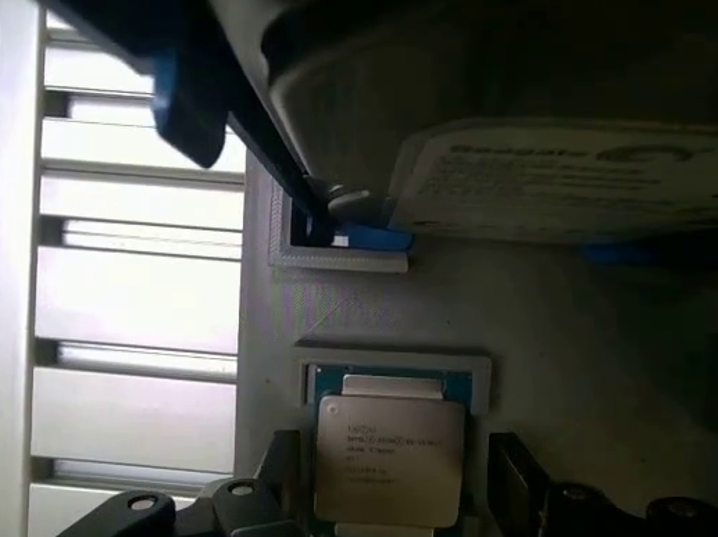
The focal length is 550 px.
Query: Checking: how far is the spot at column 336, row 254 from my camera right now (mm)? Answer in JSON.
Result: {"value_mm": 129}
Query: For this image, determine the depth of the small square silver-topped cpu seen at column 389, row 462. Report lengths in mm. Answer in JSON.
Result: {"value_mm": 153}
Query: how far away is the spot at column 414, row 394 from the small square silver-topped cpu seen at column 389, row 462
Report lengths in mm. Answer in JSON.
Result: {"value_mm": 21}
